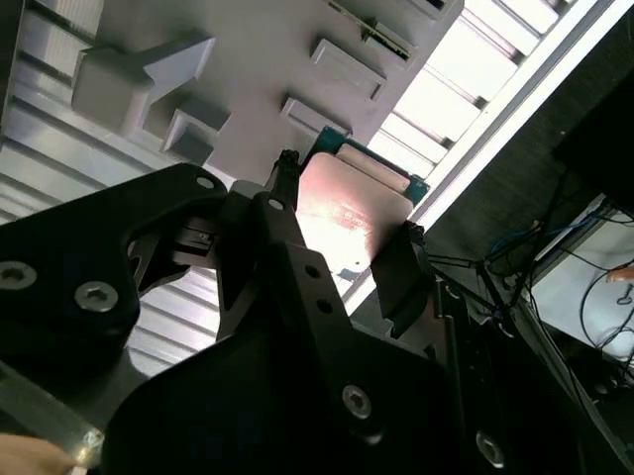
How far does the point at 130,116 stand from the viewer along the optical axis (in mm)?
179

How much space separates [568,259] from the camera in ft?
4.106

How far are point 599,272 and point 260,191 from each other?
1505mm

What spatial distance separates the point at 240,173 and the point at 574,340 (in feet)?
5.508

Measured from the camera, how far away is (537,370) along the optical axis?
0.097 meters

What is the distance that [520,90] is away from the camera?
305 mm

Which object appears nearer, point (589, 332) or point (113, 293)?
point (113, 293)

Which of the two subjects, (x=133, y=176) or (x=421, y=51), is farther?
(x=133, y=176)

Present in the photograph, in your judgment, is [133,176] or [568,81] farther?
[568,81]

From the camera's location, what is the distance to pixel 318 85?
30.0 centimetres

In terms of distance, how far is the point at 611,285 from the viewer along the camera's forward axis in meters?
1.308

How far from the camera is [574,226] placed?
1.053 meters

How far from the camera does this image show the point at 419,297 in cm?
12.2

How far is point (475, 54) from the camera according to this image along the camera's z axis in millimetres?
293

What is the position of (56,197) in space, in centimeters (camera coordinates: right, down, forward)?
(-24.4, -3.6, 36.7)

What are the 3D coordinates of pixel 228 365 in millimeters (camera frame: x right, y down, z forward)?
(-15, 22, 67)

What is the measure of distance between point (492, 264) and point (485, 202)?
0.224 metres

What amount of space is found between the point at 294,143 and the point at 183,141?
89mm

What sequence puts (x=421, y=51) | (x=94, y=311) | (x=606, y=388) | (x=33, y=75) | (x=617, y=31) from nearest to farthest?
(x=94, y=311) → (x=421, y=51) → (x=33, y=75) → (x=617, y=31) → (x=606, y=388)

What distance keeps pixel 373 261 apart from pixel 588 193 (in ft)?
4.498

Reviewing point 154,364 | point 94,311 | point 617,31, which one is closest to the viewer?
point 94,311

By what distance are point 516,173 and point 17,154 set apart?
1289mm

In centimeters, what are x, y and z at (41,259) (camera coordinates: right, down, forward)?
(-4.5, 0.4, 6.5)
